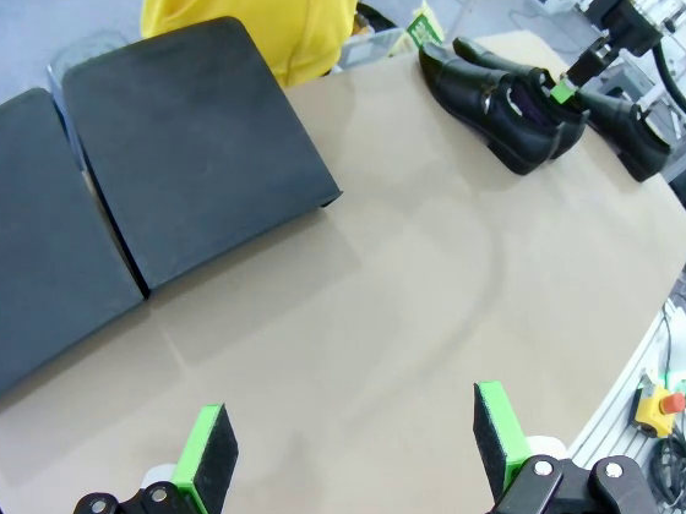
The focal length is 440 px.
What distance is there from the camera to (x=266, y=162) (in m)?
0.43

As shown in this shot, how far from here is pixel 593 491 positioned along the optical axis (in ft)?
0.26

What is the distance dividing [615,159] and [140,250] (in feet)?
2.71

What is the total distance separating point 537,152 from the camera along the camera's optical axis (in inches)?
23.01

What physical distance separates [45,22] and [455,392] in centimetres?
244.8

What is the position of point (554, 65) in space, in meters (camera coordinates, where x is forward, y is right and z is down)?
(0.831, 0.455, -0.421)

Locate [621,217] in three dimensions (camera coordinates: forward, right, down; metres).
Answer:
(0.674, 0.487, -0.075)

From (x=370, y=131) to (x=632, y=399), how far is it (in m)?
0.67

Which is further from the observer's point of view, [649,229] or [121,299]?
[649,229]

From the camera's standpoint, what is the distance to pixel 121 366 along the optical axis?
38.1cm

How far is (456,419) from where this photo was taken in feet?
1.47

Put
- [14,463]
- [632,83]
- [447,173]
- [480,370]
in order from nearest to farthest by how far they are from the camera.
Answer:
[14,463] → [480,370] → [447,173] → [632,83]

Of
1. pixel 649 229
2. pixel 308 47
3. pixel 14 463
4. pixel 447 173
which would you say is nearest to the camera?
pixel 14 463

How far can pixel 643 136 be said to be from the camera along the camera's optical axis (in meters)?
0.68

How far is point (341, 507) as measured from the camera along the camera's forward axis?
0.38 meters

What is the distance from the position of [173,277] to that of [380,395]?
23.4cm

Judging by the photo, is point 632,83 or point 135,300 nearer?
point 135,300

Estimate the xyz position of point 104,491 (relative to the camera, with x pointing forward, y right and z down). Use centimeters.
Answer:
(32.6, -21.9, 21.1)

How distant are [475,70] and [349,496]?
600 millimetres

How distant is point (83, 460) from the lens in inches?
13.06

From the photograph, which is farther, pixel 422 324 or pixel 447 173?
pixel 447 173

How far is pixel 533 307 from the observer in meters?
0.54

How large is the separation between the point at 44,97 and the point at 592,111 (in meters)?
0.88
